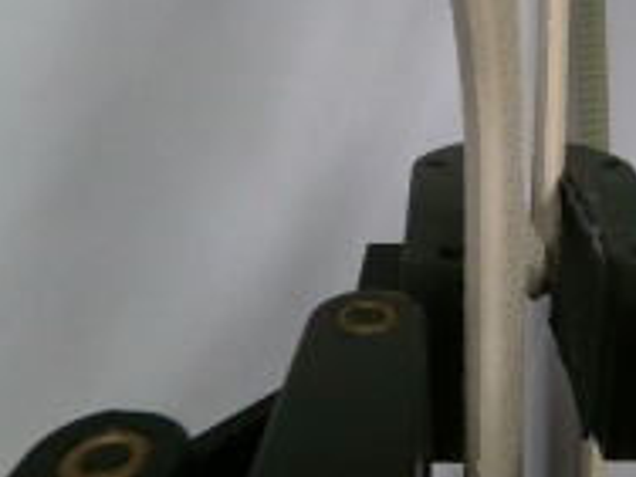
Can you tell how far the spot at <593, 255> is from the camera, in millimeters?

80

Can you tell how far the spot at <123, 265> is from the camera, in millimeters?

141

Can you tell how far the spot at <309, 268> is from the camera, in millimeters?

143

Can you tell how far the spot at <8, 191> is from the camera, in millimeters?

144

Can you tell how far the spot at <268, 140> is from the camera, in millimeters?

149

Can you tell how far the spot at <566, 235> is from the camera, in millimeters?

93

